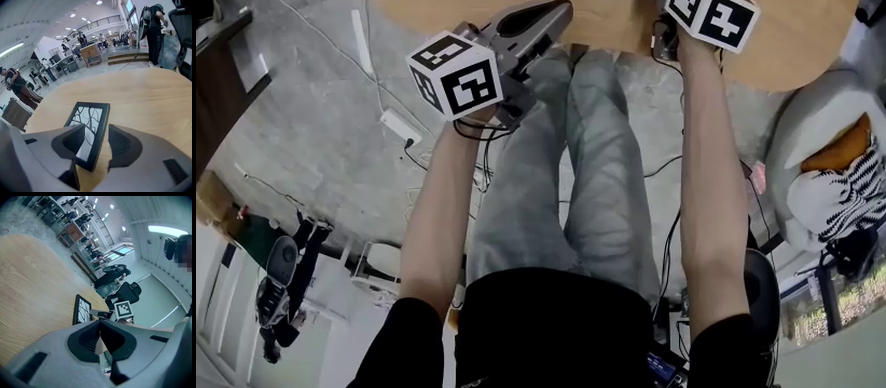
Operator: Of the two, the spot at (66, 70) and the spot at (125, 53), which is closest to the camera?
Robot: spot at (125, 53)
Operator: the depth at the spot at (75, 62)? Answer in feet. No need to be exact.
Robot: 8
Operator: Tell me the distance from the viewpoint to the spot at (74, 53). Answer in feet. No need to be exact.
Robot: 9
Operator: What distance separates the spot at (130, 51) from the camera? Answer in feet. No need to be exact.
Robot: 5
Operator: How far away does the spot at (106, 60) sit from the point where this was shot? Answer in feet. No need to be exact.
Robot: 7
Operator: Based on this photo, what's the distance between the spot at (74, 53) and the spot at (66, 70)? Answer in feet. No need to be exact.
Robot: 4
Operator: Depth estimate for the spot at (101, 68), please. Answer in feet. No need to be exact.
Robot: 5
